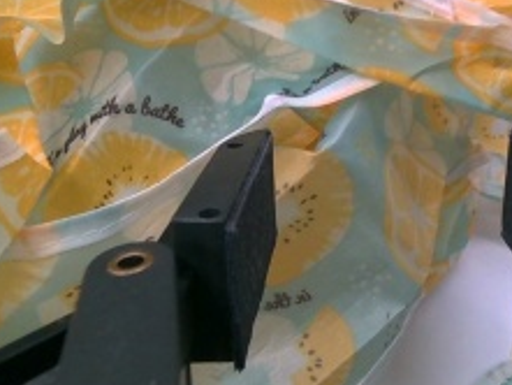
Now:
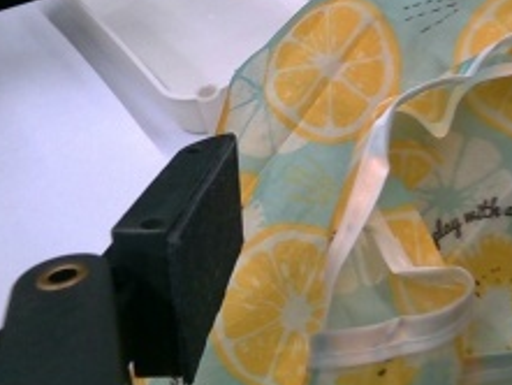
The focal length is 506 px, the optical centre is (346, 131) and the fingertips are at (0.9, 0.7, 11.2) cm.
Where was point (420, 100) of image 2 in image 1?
[37, 7]
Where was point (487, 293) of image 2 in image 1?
[120, 192]
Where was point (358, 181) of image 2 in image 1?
out of view
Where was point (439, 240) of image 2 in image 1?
[68, 144]
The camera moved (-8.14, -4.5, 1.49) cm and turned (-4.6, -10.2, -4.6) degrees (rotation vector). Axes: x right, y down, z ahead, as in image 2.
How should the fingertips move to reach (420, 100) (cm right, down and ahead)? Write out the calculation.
Match in image 1: (37, 7)
Lens distortion: small
With the camera's turn undone = (37, 7) rotated by (4.6, 10.2, 4.6) degrees = (155, -44)
Parallax in x = 155 - 420 = -265 px
Pixels from centre = 155 - 346 = -191 px
Depth = (focal length * move right - pixels from centre * move ahead) / parallax = (506 * (-8.14) - (-191) * 1.49) / (-265) = (-4118.84 - (-284.59)) / (-265) = -3834.25 / (-265) = 14.5 cm
Right of the camera = (x - centre x) * depth / focal length = (420 - 346) * 14.5 / 506 = 2.1 cm
Down from the camera = (y - centre y) * depth / focal length = (100 - 131) * 14.5 / 506 = -0.9 cm
From the fingertips = (right, down, depth) - fingertips = (2.1, -0.9, 14.5) - (0.9, 0.7, 11.2) = (1.2, -1.6, 3.3) cm
Is that point where the fingertips would close? no
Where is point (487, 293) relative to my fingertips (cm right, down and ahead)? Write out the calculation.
Match in image 1: (120, 192)
Lens distortion: small
With the camera's turn undone = (120, 192) rotated by (4.6, 10.2, 4.6) degrees = (220, 135)
Parallax in x = 220 - 487 = -267 px
Pixels from centre = 220 - 346 = -126 px
Depth = (focal length * move right - pixels from centre * move ahead) / parallax = (506 * (-8.14) - (-126) * 1.49) / (-267) = (-4118.84 - (-187.74)) / (-267) = -3931.1 / (-267) = 14.7 cm
Right of the camera = (x - centre x) * depth / focal length = (487 - 346) * 14.7 / 506 = 4.1 cm
Down from the camera = (y - centre y) * depth / focal length = (293 - 131) * 14.7 / 506 = 4.7 cm
From the fingertips = (right, down, depth) - fingertips = (4.1, 4.7, 14.7) - (0.9, 0.7, 11.2) = (3.2, 4.0, 3.5) cm
Is that point where the fingertips would close? no
